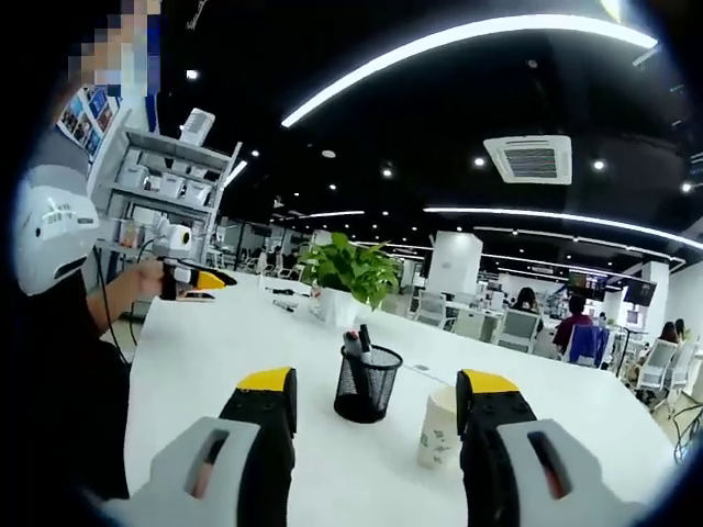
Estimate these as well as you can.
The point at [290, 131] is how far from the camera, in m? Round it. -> 2.92
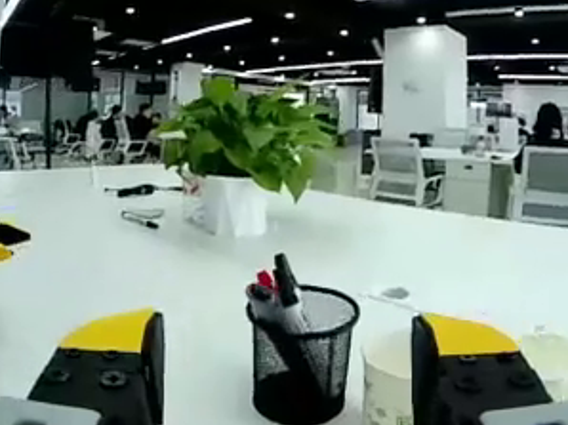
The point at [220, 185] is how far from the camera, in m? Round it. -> 0.80
